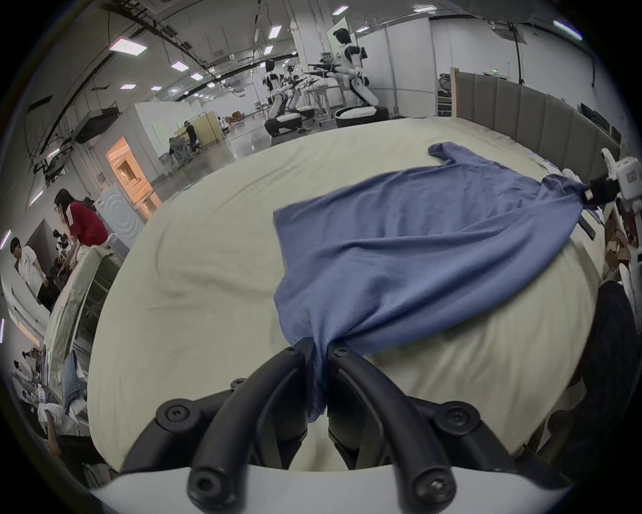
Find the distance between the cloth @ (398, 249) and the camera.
Approximately 20.6 centimeters.
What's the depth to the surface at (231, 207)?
45.7 centimeters.
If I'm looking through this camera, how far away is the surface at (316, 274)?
I'd say 21.6 centimeters.
